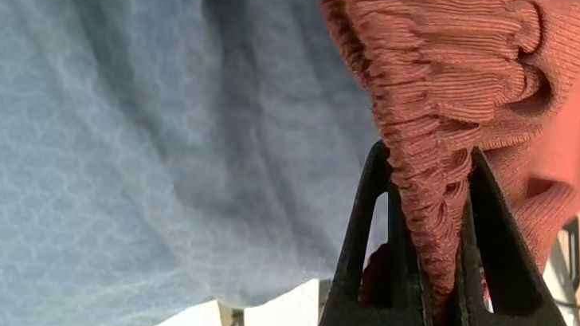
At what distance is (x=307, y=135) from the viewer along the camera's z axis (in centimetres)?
19.2

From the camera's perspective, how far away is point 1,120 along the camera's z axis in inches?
6.37

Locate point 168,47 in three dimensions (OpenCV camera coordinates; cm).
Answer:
(-3.3, -3.3, 15.5)

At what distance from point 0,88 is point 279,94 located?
0.258ft

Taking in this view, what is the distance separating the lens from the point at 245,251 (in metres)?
0.191

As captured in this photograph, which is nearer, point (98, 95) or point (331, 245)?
point (98, 95)

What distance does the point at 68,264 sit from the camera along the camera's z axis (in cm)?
19.1

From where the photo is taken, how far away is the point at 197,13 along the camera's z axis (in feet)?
0.512

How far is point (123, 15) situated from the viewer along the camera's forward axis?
148mm

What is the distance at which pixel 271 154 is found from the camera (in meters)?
0.188

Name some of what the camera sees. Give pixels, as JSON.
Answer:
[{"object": "gathered waistband", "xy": [440, 34]}]

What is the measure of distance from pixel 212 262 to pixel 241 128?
49 millimetres

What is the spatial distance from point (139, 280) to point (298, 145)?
0.254 feet

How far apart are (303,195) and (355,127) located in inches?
1.28

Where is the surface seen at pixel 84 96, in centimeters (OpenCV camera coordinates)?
(-5.3, -1.8, 14.8)

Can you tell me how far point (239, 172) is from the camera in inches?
7.09
